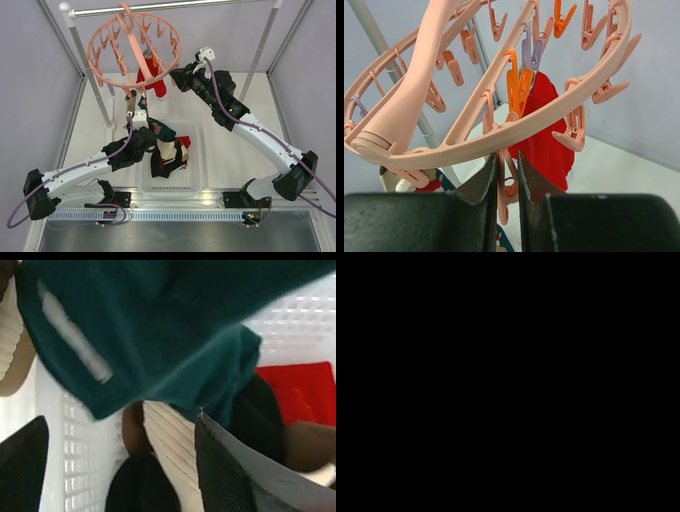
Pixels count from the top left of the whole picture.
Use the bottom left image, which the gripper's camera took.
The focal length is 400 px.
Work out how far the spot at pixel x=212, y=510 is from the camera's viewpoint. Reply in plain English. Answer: Around 121 millimetres.
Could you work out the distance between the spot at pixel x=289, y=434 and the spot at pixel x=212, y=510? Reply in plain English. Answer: approx 168 millimetres
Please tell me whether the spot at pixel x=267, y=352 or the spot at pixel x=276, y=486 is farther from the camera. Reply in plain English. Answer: The spot at pixel x=267, y=352 is further.
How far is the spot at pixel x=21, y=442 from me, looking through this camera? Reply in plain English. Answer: Around 110 millimetres.
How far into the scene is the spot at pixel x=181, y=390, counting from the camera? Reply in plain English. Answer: It's 254 millimetres away.
